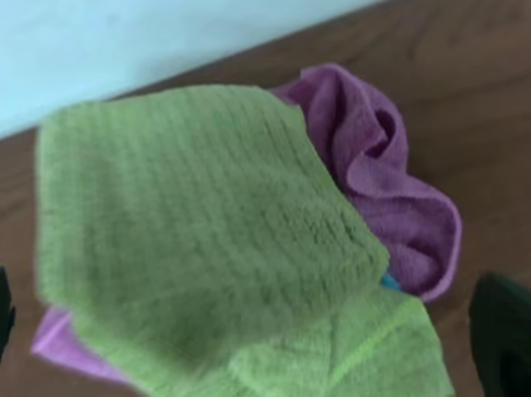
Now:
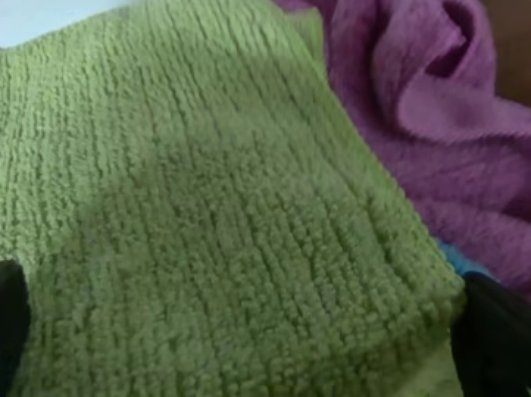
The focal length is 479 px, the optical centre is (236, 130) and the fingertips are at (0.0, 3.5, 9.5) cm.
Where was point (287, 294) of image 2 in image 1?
[304, 247]
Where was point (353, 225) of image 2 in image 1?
[335, 222]
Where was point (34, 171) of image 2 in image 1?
[151, 178]
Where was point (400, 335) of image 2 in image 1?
[359, 263]
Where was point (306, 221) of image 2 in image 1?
[312, 218]
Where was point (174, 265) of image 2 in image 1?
[242, 232]
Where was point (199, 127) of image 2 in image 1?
[249, 170]
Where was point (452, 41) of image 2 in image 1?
[381, 137]
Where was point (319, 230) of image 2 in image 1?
[319, 223]
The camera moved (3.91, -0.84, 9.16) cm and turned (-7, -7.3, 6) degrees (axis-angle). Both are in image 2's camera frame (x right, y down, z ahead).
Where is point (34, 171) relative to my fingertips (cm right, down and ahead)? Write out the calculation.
In image 1: (151, 178)
Lens distortion: small
With the camera's turn undone = (151, 178) rotated by (7, 7.3, -6) degrees = (215, 124)
Disparity in x = 215 − 34 = 181 px
Pixels from centre = 215 − 236 = -21 px
Depth = (focal length × move right − pixels from centre × move ahead) / disparity = (479 × 3.91 − (-21) × 9.16) / 181 = (1872.89 − (-192.36)) / 181 = 2065.25 / 181 = 11.4 cm
Right of the camera = (x − centre x) × depth / focal length = (34 − 236) × 11.4 / 479 = -4.8 cm
Down from the camera = (y − centre y) × depth / focal length = (171 − 130) × 11.4 / 479 = 1.0 cm
From the fingertips = (right, down, depth) − fingertips = (-4.8, 1.0, 11.4) − (0.0, 3.5, 9.5) = (-4.8, -2.5, 1.9) cm
Between the fingers? no
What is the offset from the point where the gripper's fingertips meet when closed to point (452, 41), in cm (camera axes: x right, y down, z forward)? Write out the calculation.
In image 1: (381, 137)
Lens distortion: small
With the camera's turn undone = (381, 137) rotated by (7, 7.3, -6) degrees = (449, 58)
Disparity in y = 58 − 41 = 17 px
Pixels from centre = 58 − 130 = -72 px
Depth = (focal length × move down − pixels from centre × move ahead) / disparity = (479 × (-0.84) − (-72) × 9.16) / 17 = (-402.36 − (-659.52)) / 17 = 257.16 / 17 = 15.1 cm
Right of the camera = (x − centre x) × depth / focal length = (452 − 236) × 15.1 / 479 = 6.8 cm
Down from the camera = (y − centre y) × depth / focal length = (41 − 130) × 15.1 / 479 = -2.8 cm
From the fingertips = (right, down, depth) − fingertips = (6.8, -2.8, 15.1) − (0.0, 3.5, 9.5) = (6.8, -6.3, 5.6) cm
Between the fingers? no
